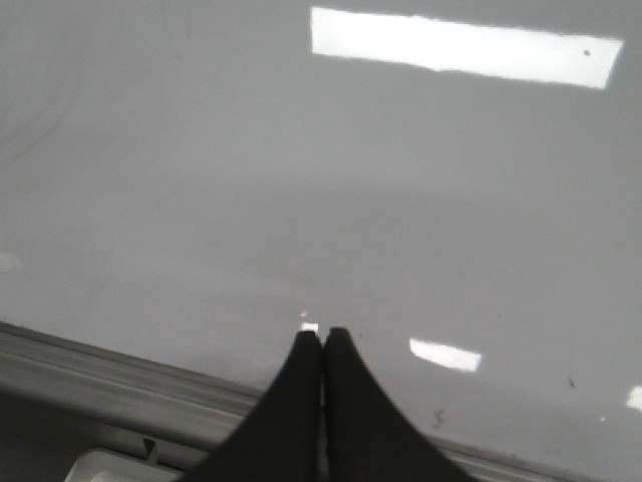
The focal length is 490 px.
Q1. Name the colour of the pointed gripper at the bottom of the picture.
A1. Black.

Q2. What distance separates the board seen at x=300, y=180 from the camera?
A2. around 167 millimetres

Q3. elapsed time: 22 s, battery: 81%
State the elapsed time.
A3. 22 s

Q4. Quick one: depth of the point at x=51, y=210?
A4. around 169 millimetres

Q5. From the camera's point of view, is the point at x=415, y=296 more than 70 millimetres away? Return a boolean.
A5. true

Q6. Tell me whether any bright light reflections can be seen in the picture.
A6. Yes, there are.

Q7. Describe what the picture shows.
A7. A black gripper points at a smooth, glossy grey surface with bright reflections on it and a metallic-looking edge running along the bottom.

